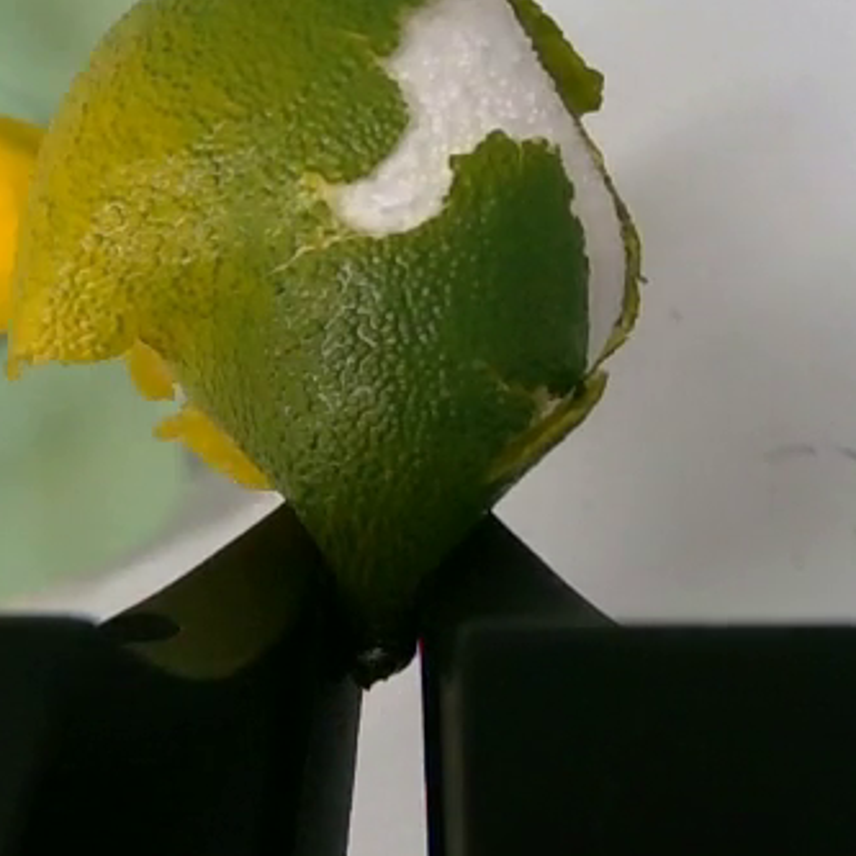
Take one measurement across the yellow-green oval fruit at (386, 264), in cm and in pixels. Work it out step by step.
Actual size ~ 5.9 cm
Opposite edges: (103, 40), (580, 418)
Apparent size = sqrt((580 - 103)**2 + (418 - 40)**2) = 609 px
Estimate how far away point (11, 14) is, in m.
0.294
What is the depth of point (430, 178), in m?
0.088
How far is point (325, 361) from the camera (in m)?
0.087
